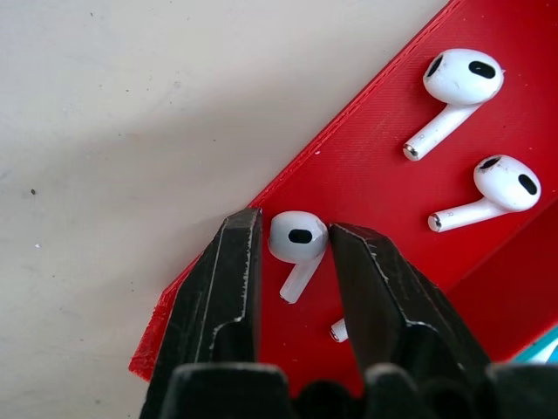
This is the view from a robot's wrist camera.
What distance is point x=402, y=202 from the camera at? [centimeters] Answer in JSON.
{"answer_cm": 11.1}
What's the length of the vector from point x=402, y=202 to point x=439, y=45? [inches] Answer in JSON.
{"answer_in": 1.8}
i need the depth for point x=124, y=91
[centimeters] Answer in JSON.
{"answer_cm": 9.0}
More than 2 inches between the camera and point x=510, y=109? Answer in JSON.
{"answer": true}
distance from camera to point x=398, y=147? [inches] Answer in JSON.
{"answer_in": 4.1}
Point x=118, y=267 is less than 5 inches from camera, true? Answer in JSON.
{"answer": true}
